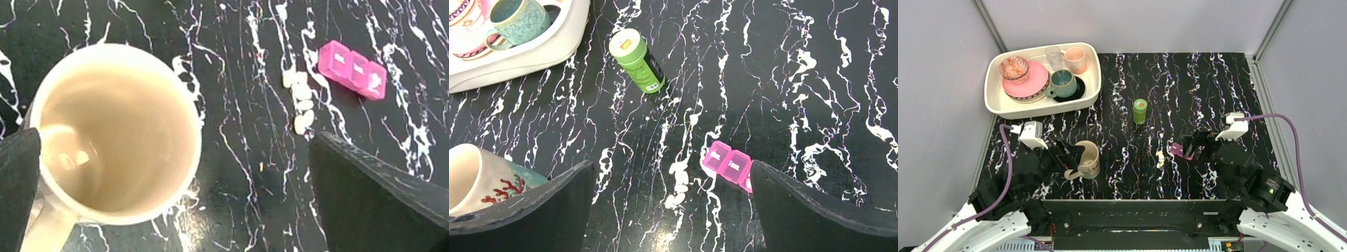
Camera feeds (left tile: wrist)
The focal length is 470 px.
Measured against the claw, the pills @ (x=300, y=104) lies right.
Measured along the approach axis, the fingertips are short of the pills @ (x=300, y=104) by two hundred fourteen millimetres.
